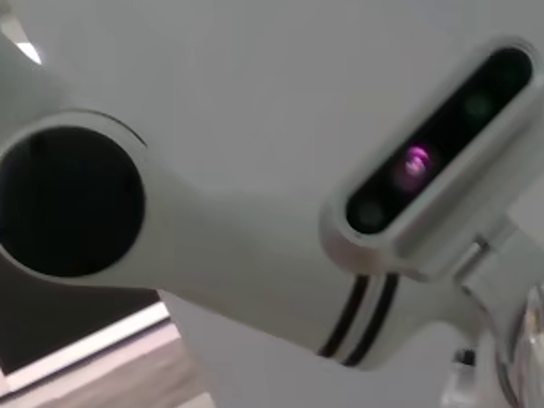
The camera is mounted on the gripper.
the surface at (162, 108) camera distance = 0.756m.
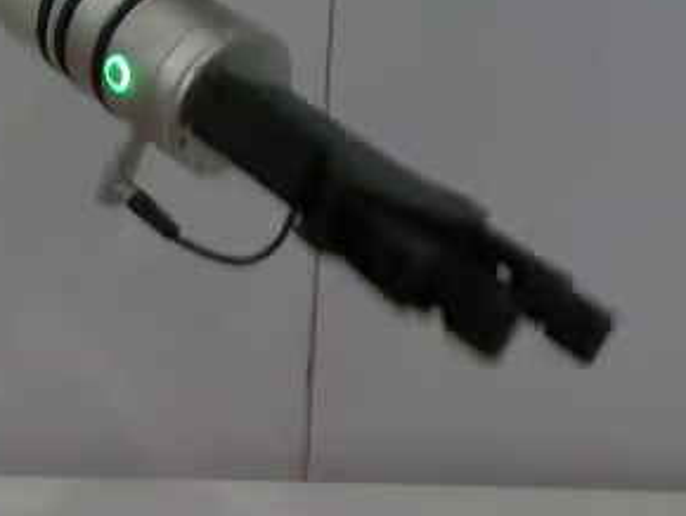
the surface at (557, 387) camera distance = 0.840m.
